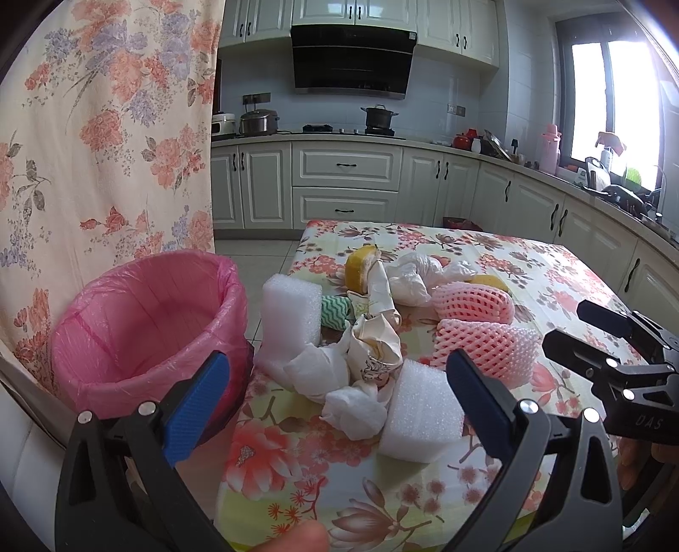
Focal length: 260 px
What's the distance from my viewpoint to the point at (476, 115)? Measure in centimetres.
177.0
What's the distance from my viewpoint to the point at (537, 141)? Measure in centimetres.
139.2
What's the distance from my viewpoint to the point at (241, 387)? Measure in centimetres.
25.6
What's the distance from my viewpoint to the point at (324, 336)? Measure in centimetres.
29.7
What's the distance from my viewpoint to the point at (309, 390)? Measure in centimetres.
19.9
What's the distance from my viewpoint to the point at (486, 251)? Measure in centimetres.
51.4
